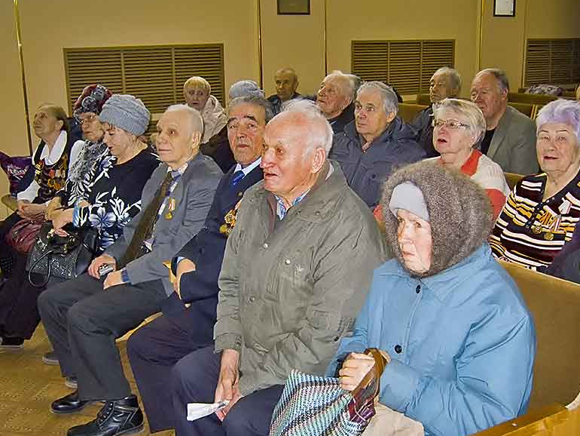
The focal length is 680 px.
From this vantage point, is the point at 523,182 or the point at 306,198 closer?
the point at 306,198

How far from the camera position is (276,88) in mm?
7432

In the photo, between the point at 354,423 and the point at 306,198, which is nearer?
the point at 354,423

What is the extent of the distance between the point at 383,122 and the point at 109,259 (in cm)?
167

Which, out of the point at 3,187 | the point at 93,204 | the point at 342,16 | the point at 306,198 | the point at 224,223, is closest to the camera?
the point at 306,198

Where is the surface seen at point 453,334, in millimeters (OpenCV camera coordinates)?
(399, 283, 1652)

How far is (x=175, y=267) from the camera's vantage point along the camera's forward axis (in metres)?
2.81

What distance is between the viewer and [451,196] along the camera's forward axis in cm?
169

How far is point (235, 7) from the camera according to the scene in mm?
7161

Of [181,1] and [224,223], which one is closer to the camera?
[224,223]

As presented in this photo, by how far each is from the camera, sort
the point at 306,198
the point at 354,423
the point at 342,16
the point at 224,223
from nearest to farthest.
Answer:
the point at 354,423, the point at 306,198, the point at 224,223, the point at 342,16

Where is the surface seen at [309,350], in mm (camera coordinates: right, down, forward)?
(59, 406, 2090)

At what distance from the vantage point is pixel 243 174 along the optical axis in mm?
2821

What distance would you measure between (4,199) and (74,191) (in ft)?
3.53

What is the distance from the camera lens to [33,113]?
249 inches

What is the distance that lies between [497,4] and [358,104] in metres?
6.04

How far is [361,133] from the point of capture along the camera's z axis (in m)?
3.87

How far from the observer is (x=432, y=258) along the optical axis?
171cm

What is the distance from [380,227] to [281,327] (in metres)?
0.50

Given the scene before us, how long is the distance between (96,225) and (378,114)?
64.5 inches

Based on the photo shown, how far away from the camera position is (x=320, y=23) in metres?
7.72

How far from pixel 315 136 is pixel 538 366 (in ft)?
3.28

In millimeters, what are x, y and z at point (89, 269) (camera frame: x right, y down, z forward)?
(-957, 246, 3254)
